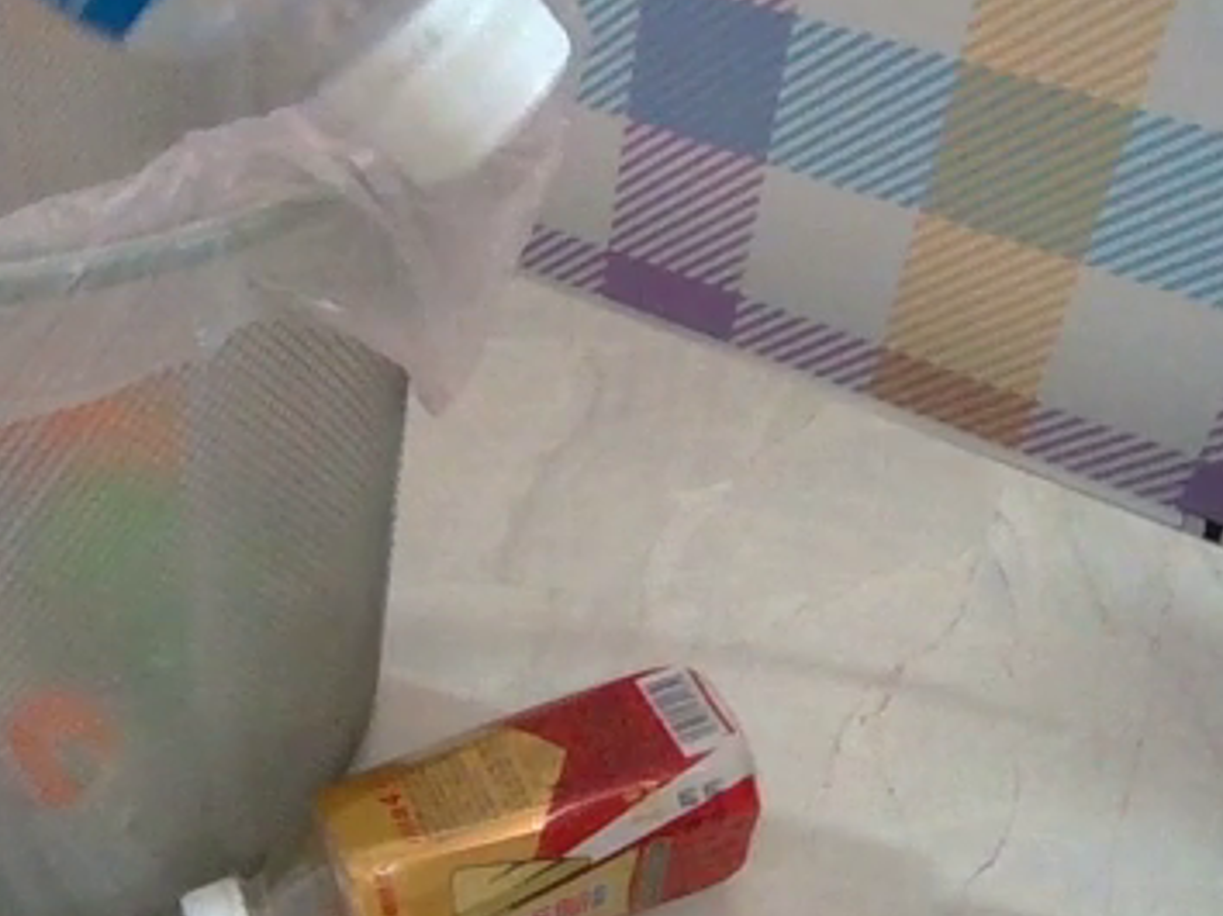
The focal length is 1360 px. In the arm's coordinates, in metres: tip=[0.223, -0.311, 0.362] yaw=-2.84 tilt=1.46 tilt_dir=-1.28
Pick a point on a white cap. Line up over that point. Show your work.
White cap: pixel (471, 67)
Going straight down, the gripper lands: below the picture
Gap right in the picture ≈ -0.011 m
Gap up in the picture ≈ 0.106 m
Picture right, in the arm's axes = (cos(yaw), sin(yaw)) = (cos(-2.84), sin(-2.84)) = (-0.955, -0.297)
Picture up, in the arm's axes = (-sin(yaw), cos(yaw)) = (0.297, -0.955)
Move = gap right × picture right + gap up × picture up = -0.011 × (-0.955, -0.297) + 0.106 × (0.297, -0.955) = (0.042, -0.098) m
Target = tip + move = (0.223, -0.311) + (0.042, -0.098) = (0.265, -0.409) m
Distance to move = √(0.042² + (-0.098)²) = 0.107 m
Lined up to begin with (within 0.02 m)? 0.107 ≥ 0.02, so no
